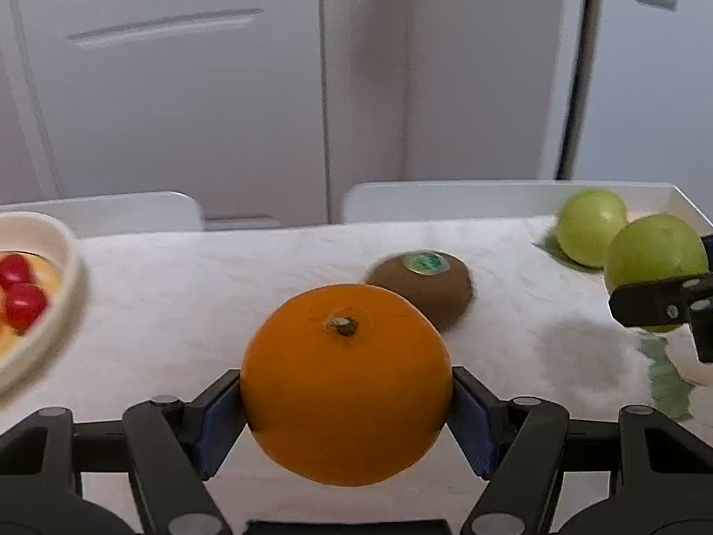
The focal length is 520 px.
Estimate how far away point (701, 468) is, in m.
0.068
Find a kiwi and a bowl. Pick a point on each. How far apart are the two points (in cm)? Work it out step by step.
Kiwi: pixel (423, 285), depth ≈ 27.5 cm
Bowl: pixel (62, 299), depth ≈ 26.7 cm
Difference across the image ≈ 20.7 cm
Depth difference = 27.5 - 26.7 = 0.8 cm
Distance = √(difference across the image² + depth difference²) = √(20.7² + 0.8²) = 20.7 cm
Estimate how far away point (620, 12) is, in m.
0.345
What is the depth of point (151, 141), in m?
1.217
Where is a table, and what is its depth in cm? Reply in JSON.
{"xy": [190, 309], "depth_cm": 30.7}
